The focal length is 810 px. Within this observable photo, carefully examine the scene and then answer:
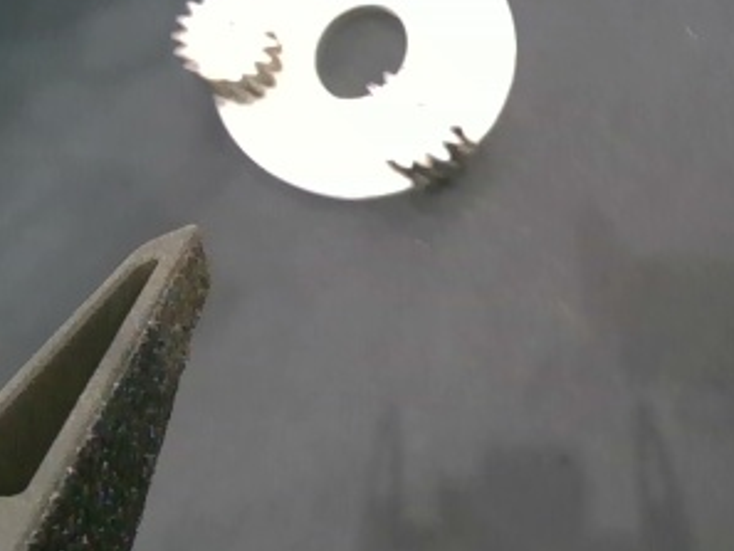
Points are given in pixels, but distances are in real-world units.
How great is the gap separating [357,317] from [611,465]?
124mm

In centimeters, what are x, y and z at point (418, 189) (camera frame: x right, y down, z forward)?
(2.4, -3.8, 35.7)

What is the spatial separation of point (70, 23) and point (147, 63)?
0.049 meters

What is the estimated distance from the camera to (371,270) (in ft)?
1.166

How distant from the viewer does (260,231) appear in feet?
1.215

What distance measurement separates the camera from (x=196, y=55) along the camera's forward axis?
0.354 m

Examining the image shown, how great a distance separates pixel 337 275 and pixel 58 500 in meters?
0.280

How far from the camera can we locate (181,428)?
361mm

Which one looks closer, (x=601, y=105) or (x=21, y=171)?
(x=601, y=105)

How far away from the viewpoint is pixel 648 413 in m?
0.317

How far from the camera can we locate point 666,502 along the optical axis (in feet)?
1.016

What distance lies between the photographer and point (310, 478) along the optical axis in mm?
344

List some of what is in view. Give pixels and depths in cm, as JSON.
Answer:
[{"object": "disc", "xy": [458, 28], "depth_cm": 36.0}]

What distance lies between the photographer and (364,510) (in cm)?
33.7

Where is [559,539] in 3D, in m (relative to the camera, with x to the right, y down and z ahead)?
(0.078, 0.107, 0.317)

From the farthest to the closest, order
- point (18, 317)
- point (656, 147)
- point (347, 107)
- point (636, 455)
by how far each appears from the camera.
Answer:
1. point (18, 317)
2. point (347, 107)
3. point (656, 147)
4. point (636, 455)

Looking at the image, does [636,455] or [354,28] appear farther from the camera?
[354,28]

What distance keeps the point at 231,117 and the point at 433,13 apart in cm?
10.4
